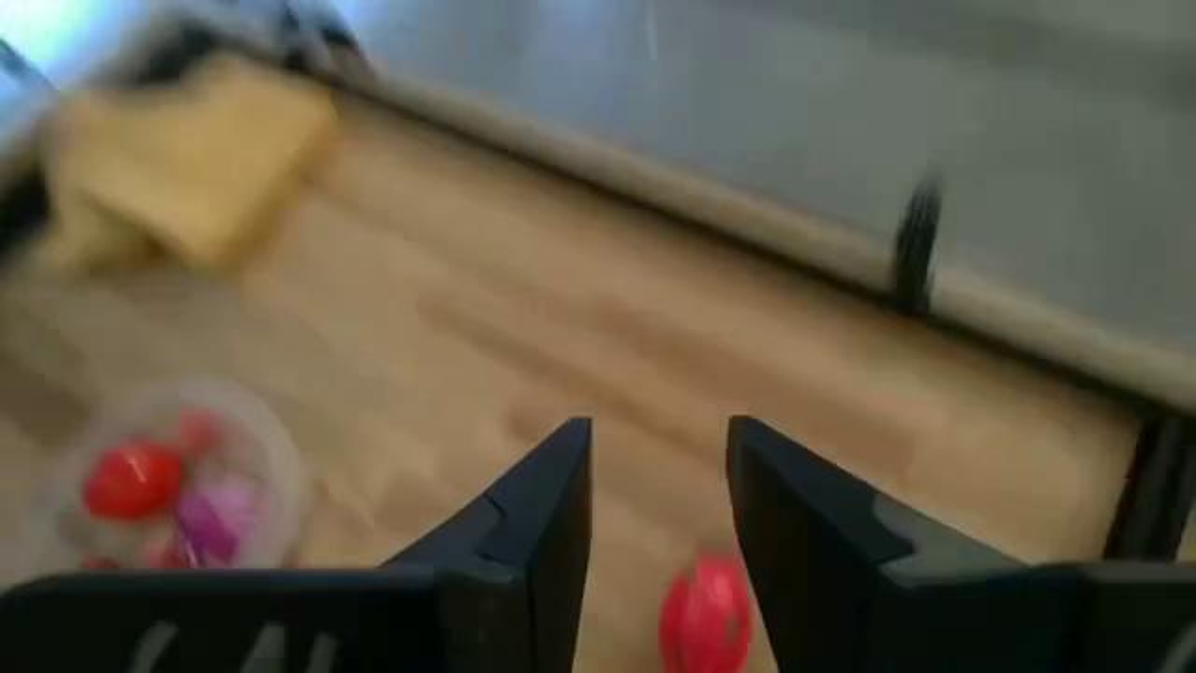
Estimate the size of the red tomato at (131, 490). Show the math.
Real size ≈ 5.1 cm
Edge pixels: (126, 520), (142, 439)
Size in the image = √((142 - 126)² + (520 - 439)²) = 83 px
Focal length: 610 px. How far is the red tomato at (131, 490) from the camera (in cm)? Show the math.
Depth = focal length · real size / size in the image = 610 · 5.1 / 83 = 37.5 cm
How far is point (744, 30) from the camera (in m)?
0.517
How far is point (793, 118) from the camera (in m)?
0.464
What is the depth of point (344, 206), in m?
0.506
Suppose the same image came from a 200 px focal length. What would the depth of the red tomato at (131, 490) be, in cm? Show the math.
Depth = focal length · real size / size in the image = 200 · 5.1 / 83 = 12.3 cm
